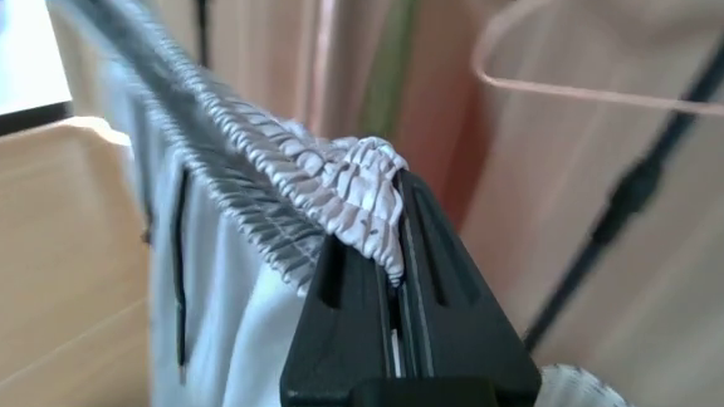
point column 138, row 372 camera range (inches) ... 36.4
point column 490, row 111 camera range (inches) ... 25.2
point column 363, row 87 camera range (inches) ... 28.6
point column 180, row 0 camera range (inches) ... 32.8
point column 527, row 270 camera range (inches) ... 30.1
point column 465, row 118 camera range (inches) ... 26.3
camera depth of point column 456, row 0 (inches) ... 22.5
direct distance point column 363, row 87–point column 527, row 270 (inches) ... 17.9
